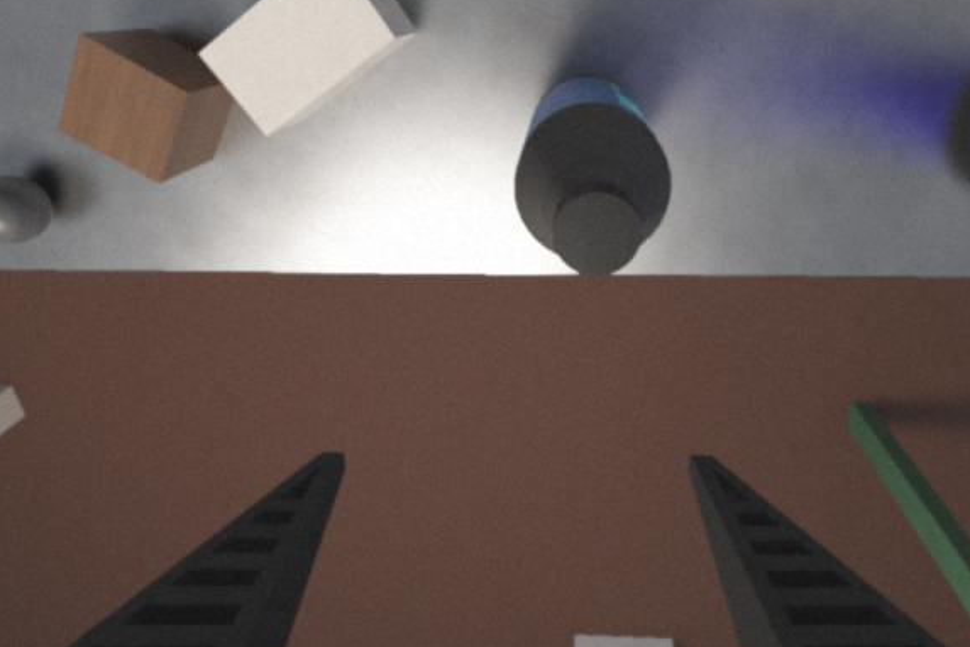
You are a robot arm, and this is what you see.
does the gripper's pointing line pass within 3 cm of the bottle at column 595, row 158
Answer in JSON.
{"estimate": false}
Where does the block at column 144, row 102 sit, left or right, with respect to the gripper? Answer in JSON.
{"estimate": "left"}
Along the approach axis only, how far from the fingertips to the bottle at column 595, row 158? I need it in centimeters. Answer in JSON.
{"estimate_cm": 12.0}
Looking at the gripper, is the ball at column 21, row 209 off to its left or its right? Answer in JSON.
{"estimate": "left"}
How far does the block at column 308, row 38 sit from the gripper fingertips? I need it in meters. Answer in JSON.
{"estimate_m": 0.259}
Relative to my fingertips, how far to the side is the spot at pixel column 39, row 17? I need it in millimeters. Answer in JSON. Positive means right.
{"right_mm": -279}
